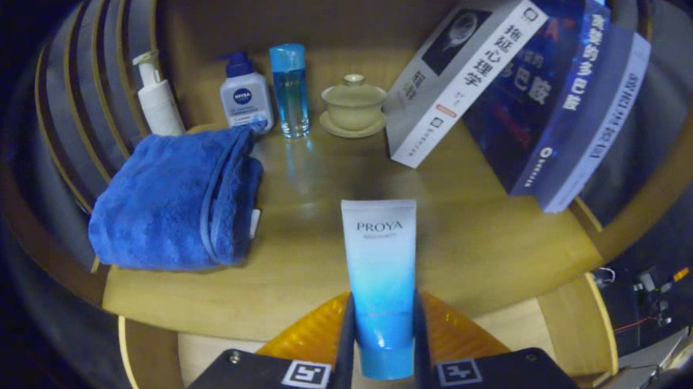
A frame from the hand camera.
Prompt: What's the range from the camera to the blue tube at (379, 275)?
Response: 12 centimetres

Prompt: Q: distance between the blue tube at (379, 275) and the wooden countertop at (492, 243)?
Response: 14 centimetres

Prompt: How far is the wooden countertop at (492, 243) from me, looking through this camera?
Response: 22 centimetres

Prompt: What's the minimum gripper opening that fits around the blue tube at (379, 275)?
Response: 3 centimetres

